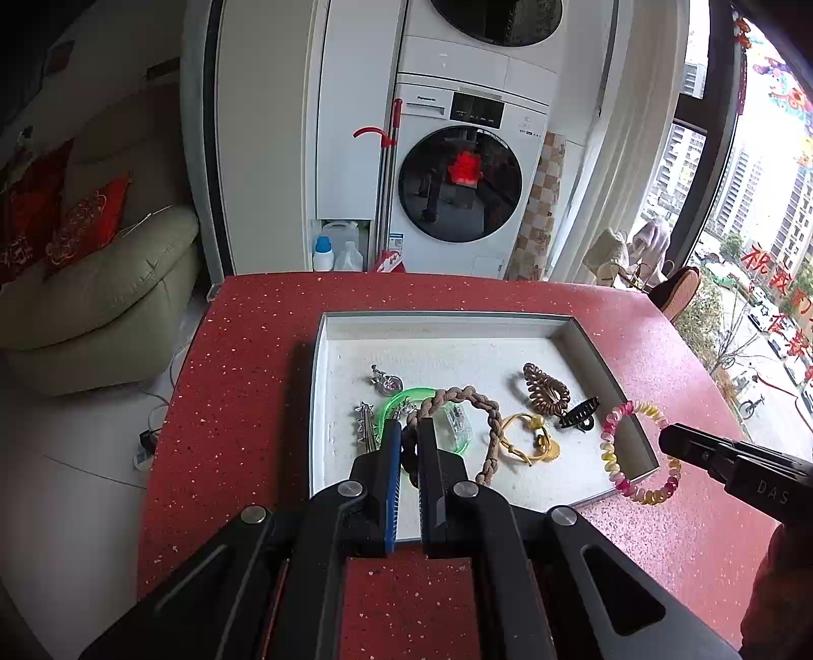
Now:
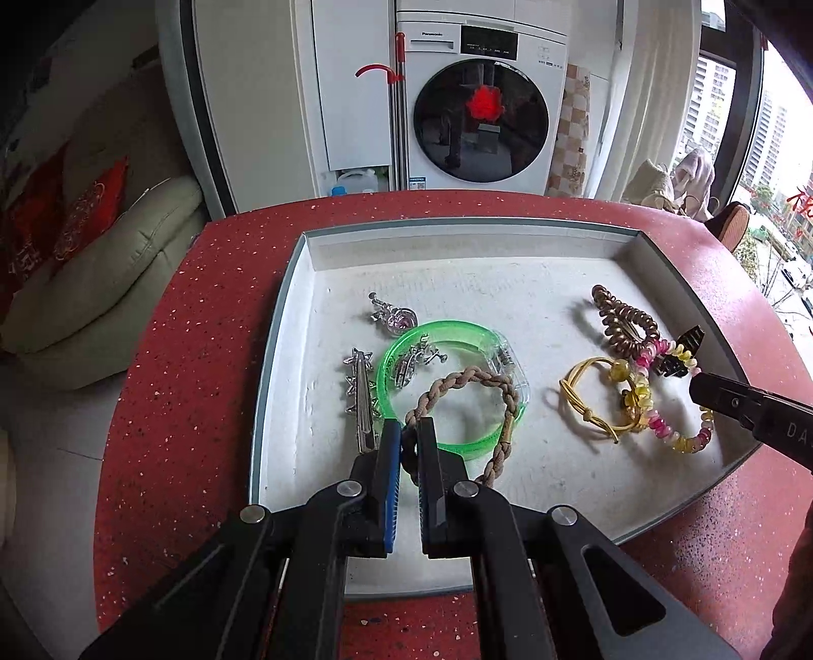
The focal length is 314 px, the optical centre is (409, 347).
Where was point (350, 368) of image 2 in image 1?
[359, 414]
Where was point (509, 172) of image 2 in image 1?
[481, 230]
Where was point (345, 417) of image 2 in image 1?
[356, 445]
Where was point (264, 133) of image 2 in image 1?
[265, 181]
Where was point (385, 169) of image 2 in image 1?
[367, 223]
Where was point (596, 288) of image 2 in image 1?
[527, 365]
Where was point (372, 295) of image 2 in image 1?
[373, 366]
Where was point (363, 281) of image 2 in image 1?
[364, 351]
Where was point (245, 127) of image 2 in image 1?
[249, 172]
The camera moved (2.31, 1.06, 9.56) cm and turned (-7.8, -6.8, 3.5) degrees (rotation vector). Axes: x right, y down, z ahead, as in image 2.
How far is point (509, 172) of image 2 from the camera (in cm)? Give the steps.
In image 1: (481, 230)
Lens distortion: too large to triangulate
Depth by eye ≈ 102.9 cm
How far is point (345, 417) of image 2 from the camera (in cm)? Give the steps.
In image 1: (356, 445)
Lens distortion: small
Without the rotation = (356, 445) rotated by (7.8, 6.8, -3.5) degrees = (399, 401)
Parallax in x = 399 − 345 = 54 px
Pixels from centre = 399 − 409 = -10 px
Depth = (focal length × move right − pixels from centre × move ahead) ÷ parallax = (314 × 2.31 − (-10) × 9.56) ÷ 54 = (725.34 − (-95.6)) ÷ 54 = 820.94 ÷ 54 = 15.2 cm
